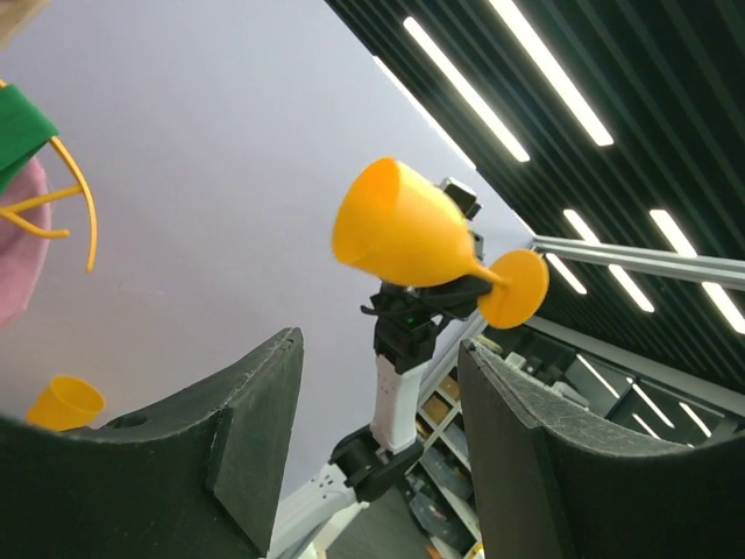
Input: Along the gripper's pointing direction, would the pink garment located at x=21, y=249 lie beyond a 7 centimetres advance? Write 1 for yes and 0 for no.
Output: 1
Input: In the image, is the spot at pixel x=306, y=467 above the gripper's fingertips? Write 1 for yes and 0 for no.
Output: 0
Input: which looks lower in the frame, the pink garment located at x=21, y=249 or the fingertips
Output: The fingertips
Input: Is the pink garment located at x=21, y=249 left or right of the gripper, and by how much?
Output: Left 30.7 centimetres
